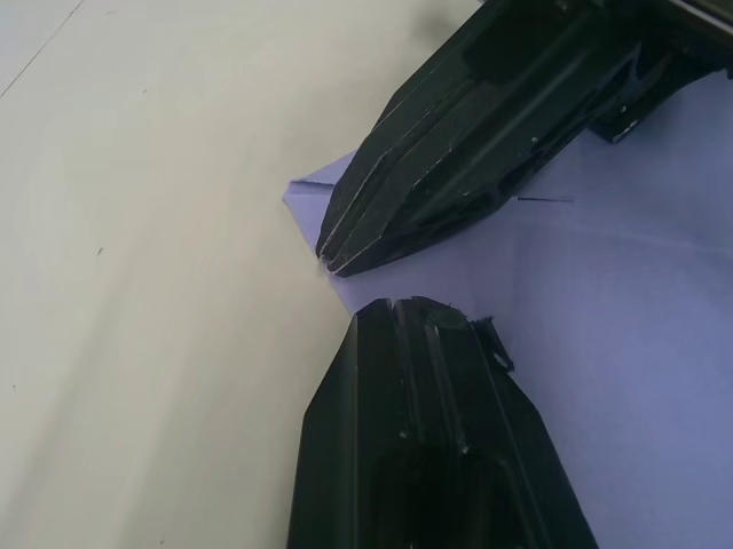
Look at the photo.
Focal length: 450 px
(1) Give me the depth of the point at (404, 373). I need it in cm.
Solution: Depth: 6.5 centimetres.
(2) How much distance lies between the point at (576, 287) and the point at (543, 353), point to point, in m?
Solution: The distance is about 0.016 metres.
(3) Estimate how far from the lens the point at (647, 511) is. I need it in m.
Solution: 0.075 metres or so.
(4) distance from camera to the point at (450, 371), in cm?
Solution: 6.5 centimetres, roughly.
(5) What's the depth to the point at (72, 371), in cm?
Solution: The point at (72, 371) sits about 10.0 centimetres away.
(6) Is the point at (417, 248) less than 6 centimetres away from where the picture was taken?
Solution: no
